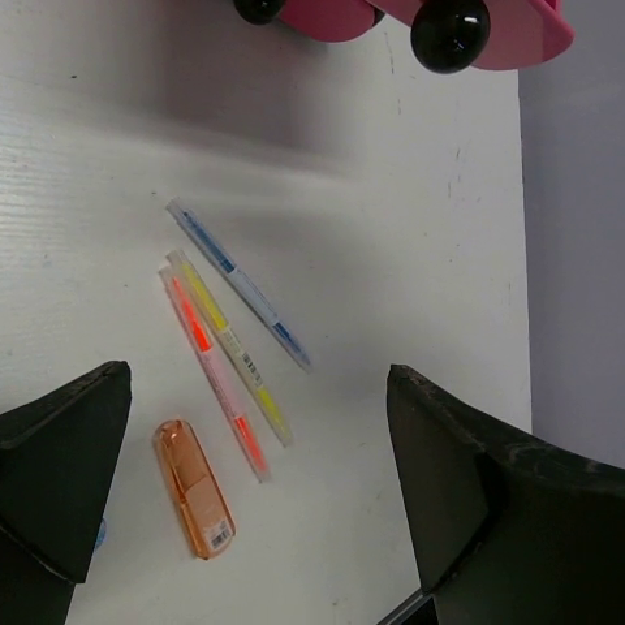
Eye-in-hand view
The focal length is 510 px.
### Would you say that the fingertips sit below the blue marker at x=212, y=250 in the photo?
Yes

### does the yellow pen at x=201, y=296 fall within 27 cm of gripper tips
Yes

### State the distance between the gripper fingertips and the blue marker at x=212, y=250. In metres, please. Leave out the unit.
0.164

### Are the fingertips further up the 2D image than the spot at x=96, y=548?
Yes

